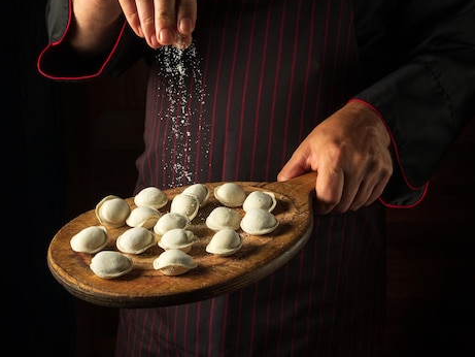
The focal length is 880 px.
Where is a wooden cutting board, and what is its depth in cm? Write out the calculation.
Position in the image: (208, 263)
Edge pixels: (62, 284), (311, 224)
Span in pixels = √((311 - 62)² + (284 - 224)²) = 256 px
True span ≈ 23.5 cm
Distance = focal length × true span / span in pixels = 880 × 23.5 / 256 = 80.8 cm
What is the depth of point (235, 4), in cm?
101.8
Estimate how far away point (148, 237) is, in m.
0.85
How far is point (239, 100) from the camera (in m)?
1.01
